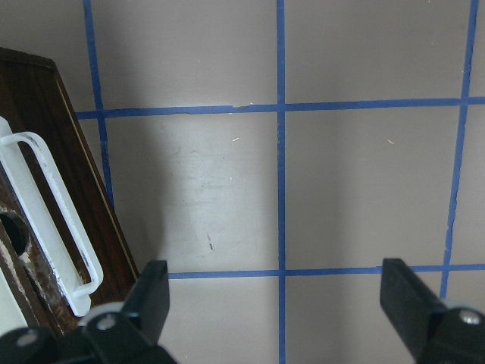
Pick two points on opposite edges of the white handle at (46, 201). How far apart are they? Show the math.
Real span ≈ 16.0 cm
Endpoints: (14, 133), (89, 293)
Span in pixels = √((89 − 14)² + (293 − 133)²) = 177 px
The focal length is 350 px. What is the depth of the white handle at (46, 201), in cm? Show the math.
Depth = focal length × real span ÷ span in pixels = 350 × 16.0 ÷ 177 = 31.6 cm
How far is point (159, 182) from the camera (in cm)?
48.0
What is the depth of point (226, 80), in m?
0.451
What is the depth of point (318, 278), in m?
0.513
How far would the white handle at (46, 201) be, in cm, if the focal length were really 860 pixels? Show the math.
Depth = focal length × real span ÷ span in pixels = 860 × 16.0 ÷ 177 = 77.7 cm
